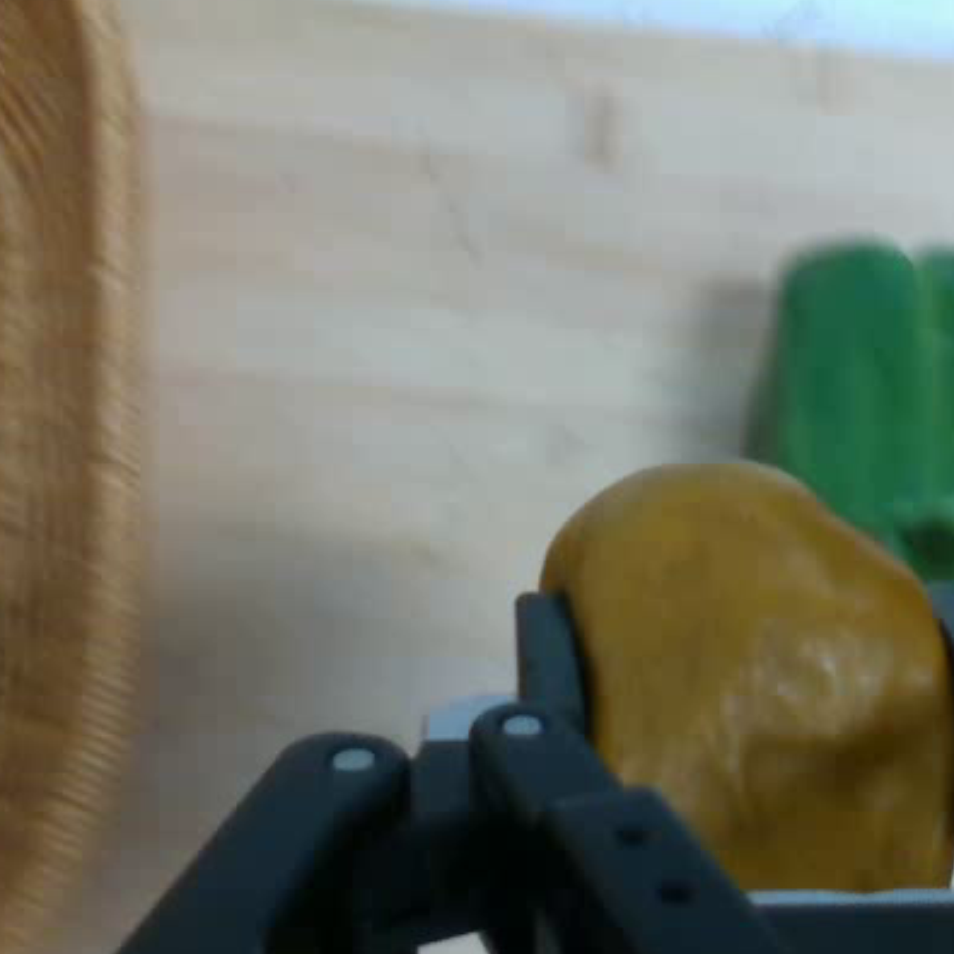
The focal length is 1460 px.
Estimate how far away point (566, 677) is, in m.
0.169
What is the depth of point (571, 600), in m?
0.186
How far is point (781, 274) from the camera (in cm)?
36.6
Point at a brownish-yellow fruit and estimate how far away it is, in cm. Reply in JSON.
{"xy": [761, 648], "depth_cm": 16.5}
